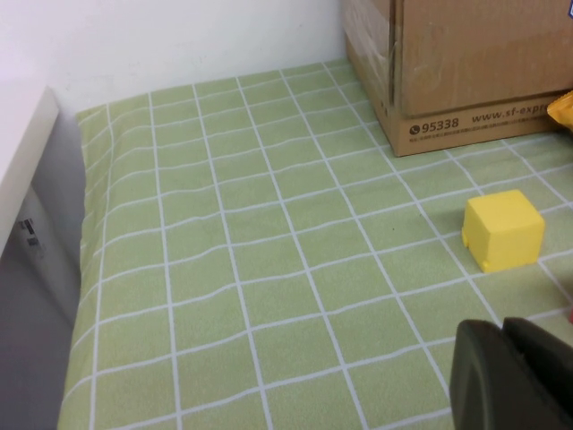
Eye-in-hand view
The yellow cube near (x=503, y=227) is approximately 5.6 centimetres in width.
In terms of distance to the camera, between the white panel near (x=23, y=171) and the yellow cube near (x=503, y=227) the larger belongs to the white panel.
